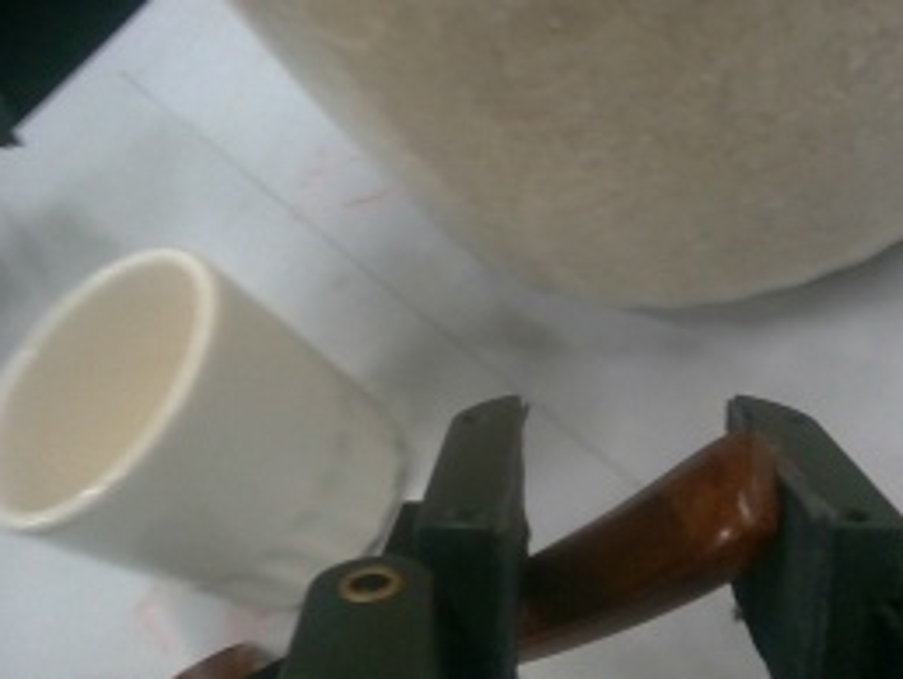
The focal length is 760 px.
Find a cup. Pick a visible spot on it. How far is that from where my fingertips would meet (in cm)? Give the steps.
Where the fingertips would meet: pixel (618, 463), depth: about 11.2 cm
Cup: pixel (187, 449), depth: about 13.7 cm
Ahead = object depth - fingertip depth = 13.7 - 11.2 = 2.5 cm
Right of the fingertips: about -7.6 cm
Down from the fingertips: about -0.1 cm
Distance = sqrt(ahead^2 + right^2 + down^2) = sqrt(2.5^2 + (-7.6)^2 + (-0.1)^2) = 8.0 cm
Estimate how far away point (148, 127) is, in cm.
35.8
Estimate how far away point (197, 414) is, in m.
0.136
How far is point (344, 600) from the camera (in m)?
0.068
